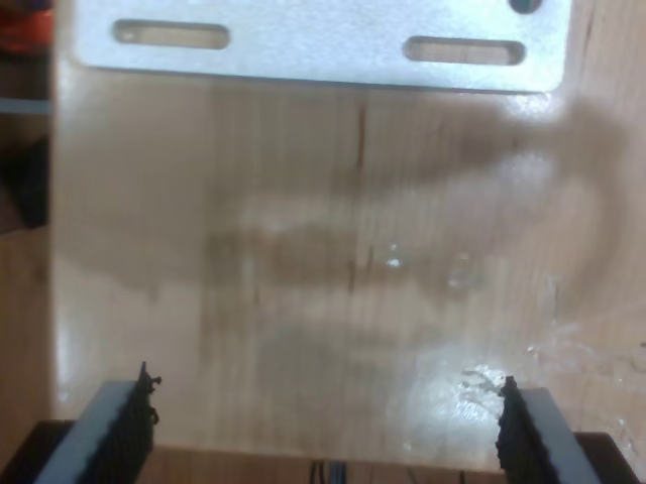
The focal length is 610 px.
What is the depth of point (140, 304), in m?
0.178
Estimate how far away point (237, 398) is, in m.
0.184
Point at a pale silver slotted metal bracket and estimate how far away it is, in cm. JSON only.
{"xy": [312, 40], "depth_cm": 15.7}
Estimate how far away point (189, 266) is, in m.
0.176
